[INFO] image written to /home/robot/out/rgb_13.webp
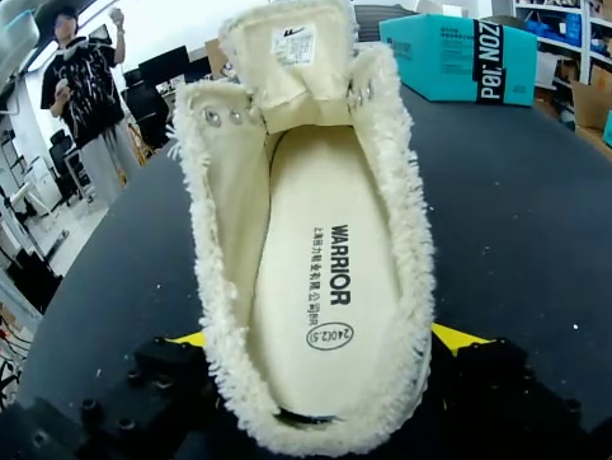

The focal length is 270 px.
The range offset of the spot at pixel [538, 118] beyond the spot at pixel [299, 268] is 16.2 cm.
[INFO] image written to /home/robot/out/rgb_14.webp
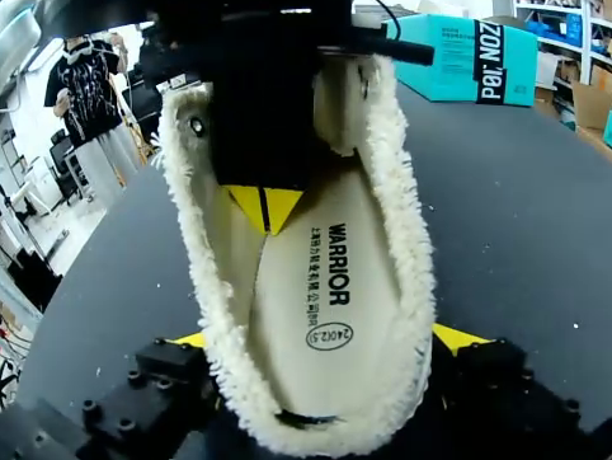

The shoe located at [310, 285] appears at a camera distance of 10.4 cm.
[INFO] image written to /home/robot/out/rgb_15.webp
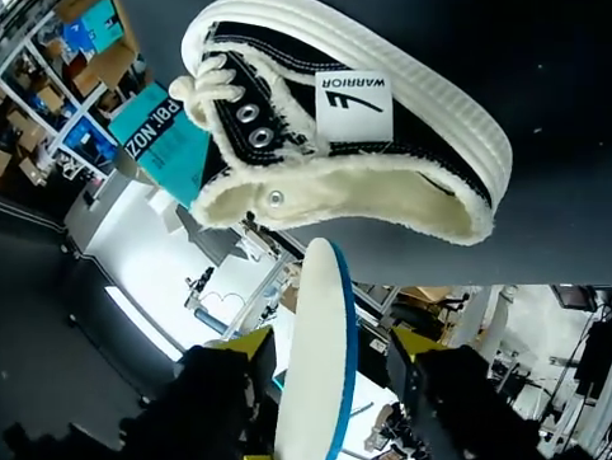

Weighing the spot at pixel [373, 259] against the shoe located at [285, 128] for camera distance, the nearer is the shoe located at [285, 128].
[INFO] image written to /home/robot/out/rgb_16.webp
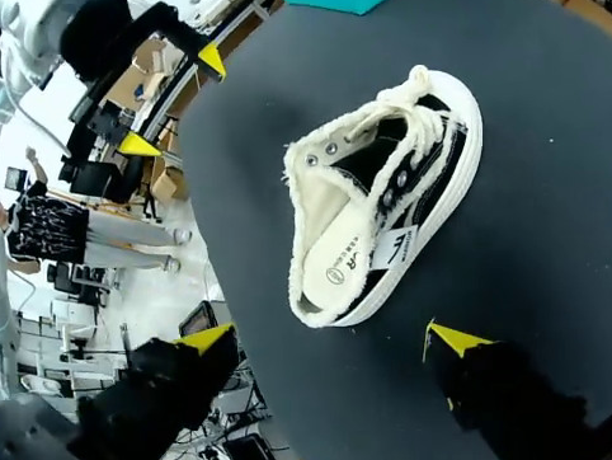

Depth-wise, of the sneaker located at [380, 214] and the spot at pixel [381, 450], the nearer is the sneaker located at [380, 214].
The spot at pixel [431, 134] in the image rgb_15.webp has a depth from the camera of 10.4 cm.
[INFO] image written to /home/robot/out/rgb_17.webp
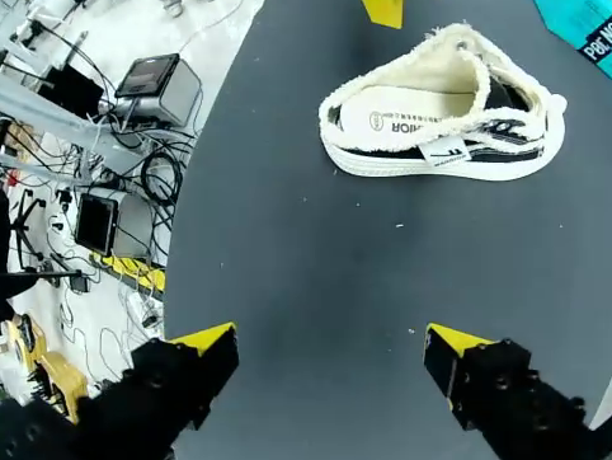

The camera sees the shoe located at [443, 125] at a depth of 15.0 cm.
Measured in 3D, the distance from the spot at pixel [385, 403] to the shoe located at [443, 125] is 25.1 cm.
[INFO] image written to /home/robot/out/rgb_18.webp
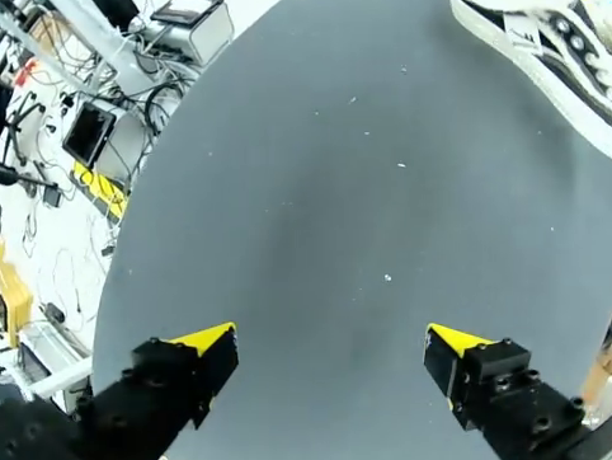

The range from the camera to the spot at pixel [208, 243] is 21.6 cm.
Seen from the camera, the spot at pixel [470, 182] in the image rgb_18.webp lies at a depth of 21.6 cm.
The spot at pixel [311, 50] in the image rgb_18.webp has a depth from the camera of 22.4 cm.
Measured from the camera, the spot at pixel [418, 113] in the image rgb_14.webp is 31.6 cm away.
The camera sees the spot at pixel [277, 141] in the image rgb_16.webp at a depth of 37.0 cm.
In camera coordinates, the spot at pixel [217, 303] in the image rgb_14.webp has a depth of 7.8 cm.
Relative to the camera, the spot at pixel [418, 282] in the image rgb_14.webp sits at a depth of 6.7 cm.
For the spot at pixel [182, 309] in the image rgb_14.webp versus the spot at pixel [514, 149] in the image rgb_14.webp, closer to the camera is the spot at pixel [182, 309] in the image rgb_14.webp.
